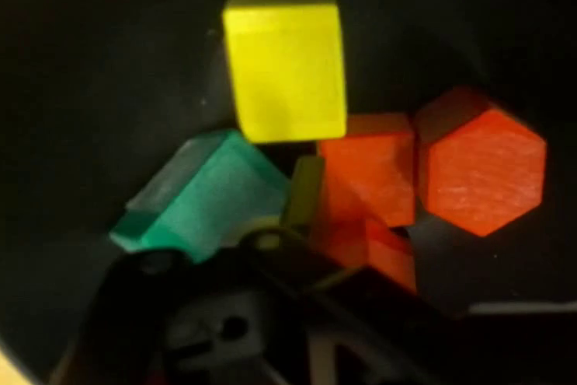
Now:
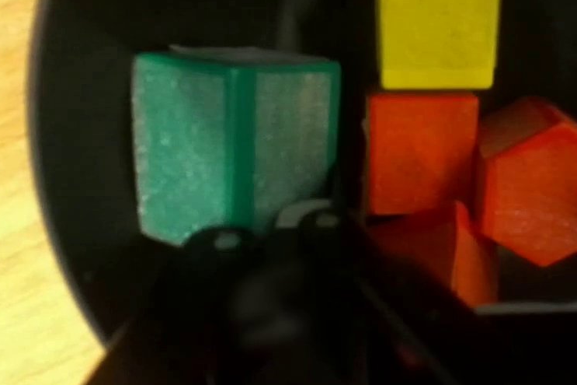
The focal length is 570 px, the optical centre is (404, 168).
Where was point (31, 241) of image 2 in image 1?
out of view
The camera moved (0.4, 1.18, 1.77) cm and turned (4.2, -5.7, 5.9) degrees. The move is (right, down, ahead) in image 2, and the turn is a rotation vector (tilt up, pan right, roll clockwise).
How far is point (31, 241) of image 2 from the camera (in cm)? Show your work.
In image 1: out of view, so can't triangulate
Estimated depth ≈ 17.6 cm
